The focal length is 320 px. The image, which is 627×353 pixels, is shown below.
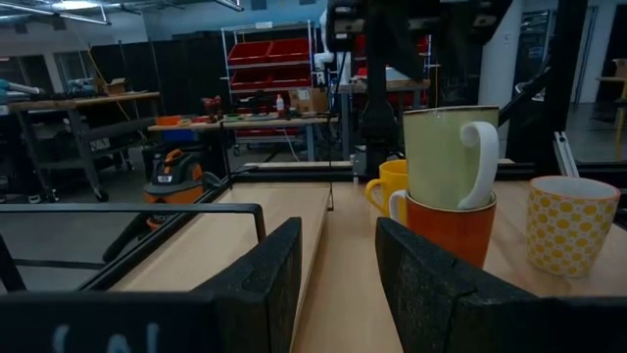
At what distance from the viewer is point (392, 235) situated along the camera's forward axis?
0.293ft

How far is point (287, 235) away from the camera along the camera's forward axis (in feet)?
0.288

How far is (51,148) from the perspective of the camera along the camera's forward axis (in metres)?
3.301

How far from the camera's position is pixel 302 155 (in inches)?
131.04

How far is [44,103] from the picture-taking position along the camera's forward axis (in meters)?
2.959

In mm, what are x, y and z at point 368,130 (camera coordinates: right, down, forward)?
(117, -108, 703)

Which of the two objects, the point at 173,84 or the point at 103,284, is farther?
the point at 173,84

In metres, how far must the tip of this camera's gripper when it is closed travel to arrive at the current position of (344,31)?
0.274

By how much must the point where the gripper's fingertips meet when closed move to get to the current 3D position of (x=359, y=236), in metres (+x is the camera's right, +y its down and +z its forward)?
(0.059, 0.072, 0.399)

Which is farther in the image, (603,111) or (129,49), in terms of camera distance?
(603,111)

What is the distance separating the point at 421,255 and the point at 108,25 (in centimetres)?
588.5

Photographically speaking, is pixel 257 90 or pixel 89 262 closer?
pixel 89 262

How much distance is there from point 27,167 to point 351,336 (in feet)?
14.168

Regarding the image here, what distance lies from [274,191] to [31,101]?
382.3 centimetres

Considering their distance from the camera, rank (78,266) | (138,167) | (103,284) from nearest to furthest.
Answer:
(103,284)
(78,266)
(138,167)

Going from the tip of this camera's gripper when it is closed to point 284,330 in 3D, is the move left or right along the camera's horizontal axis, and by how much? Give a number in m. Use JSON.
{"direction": "left", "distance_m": 0.018}

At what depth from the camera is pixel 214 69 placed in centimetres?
408.4

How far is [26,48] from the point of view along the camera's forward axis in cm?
435.6

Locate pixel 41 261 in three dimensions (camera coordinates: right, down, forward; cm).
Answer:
(-193.2, 57.4, 221.0)

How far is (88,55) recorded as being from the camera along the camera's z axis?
4.387m

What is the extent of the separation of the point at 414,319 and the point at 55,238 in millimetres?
3408

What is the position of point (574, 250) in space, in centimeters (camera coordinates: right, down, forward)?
(30.1, 8.2, 36.5)

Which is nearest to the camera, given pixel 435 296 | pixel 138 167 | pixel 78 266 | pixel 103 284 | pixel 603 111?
pixel 435 296

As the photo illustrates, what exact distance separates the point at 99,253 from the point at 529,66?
548.0 centimetres

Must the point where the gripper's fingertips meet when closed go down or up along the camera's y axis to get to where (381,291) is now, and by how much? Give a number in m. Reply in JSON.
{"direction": "down", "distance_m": 0.114}

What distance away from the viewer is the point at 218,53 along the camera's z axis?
159.03 inches

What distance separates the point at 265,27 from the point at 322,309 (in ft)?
13.727
